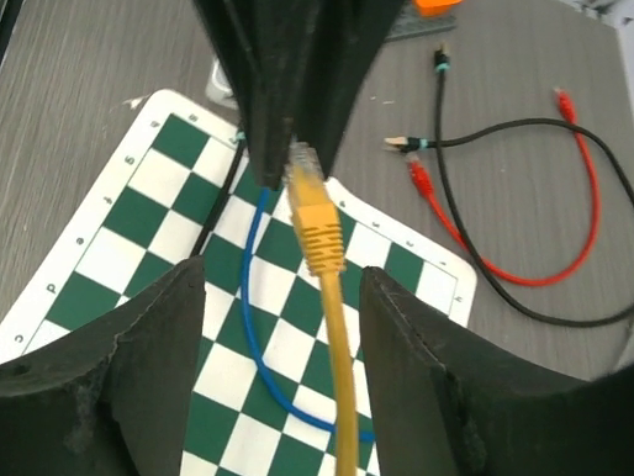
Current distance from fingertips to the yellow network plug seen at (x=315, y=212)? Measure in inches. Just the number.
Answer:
1.2
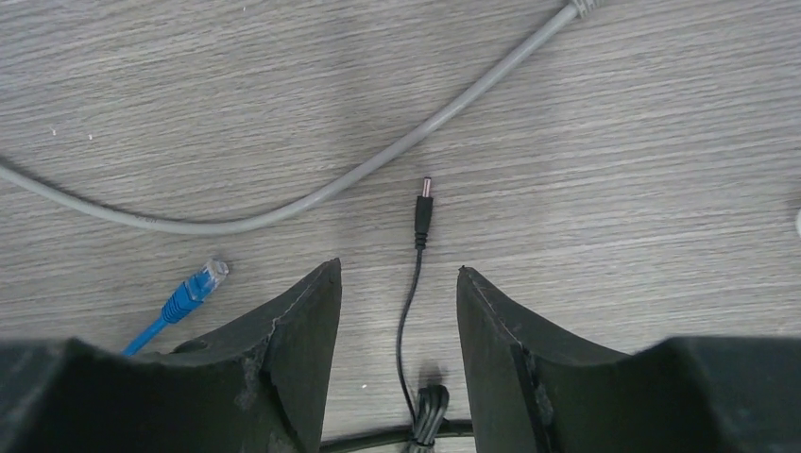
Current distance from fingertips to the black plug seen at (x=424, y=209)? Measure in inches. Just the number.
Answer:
2.3
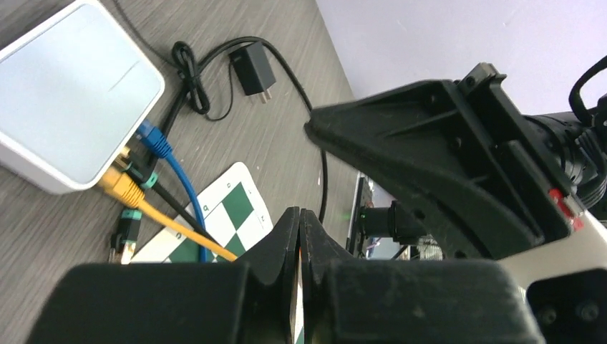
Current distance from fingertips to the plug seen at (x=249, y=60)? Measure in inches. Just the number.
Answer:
8.9
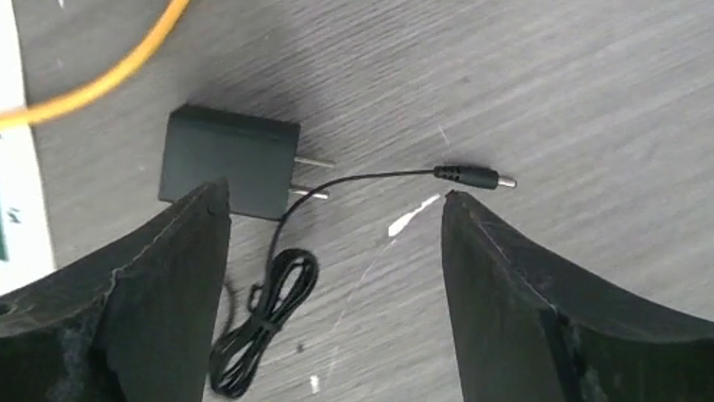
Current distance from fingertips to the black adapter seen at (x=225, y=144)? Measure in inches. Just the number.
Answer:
3.5
